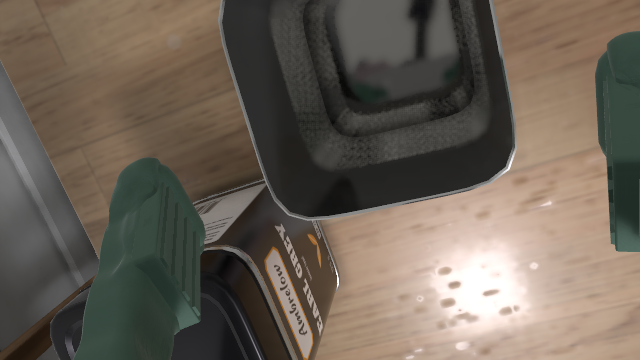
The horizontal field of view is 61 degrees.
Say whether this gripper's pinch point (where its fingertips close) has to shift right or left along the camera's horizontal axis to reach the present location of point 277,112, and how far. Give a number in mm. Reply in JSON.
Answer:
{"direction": "left", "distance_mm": 28}

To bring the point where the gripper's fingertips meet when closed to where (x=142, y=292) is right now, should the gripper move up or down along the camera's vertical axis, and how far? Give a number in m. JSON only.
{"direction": "down", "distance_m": 0.030}

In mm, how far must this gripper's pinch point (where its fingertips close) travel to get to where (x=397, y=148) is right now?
90

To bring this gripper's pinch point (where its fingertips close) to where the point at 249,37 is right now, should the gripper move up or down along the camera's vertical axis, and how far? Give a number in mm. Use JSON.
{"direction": "up", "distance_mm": 38}

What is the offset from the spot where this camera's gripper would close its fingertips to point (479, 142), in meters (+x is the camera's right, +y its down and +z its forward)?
(0.042, -0.006, 0.054)

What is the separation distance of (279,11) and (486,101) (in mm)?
87

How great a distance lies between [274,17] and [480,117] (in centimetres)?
8.9

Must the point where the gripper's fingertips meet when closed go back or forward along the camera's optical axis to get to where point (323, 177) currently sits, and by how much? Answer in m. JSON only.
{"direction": "forward", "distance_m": 0.067}

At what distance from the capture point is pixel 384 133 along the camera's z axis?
26.0cm

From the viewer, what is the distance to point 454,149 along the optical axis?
7.73 inches

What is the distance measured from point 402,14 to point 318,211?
122mm

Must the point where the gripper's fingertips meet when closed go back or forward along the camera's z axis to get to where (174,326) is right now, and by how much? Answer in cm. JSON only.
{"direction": "back", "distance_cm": 1.9}

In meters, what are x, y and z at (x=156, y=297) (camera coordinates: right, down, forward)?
(-0.034, 0.024, 0.112)

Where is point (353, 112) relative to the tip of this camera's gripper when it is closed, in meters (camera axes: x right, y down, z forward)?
(0.003, -0.025, 0.129)

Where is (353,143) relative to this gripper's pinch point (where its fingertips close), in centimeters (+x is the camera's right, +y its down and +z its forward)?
(0.2, -1.0, 11.9)

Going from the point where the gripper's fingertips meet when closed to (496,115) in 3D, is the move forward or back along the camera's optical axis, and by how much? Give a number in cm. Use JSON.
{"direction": "forward", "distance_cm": 4.2}

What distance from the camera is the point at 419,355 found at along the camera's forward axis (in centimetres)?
30.0

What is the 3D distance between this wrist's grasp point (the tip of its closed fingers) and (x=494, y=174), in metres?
0.039

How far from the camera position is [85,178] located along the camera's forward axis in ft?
0.999

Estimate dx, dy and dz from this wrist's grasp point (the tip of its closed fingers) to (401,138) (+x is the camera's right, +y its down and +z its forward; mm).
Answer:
(23, -11, 104)
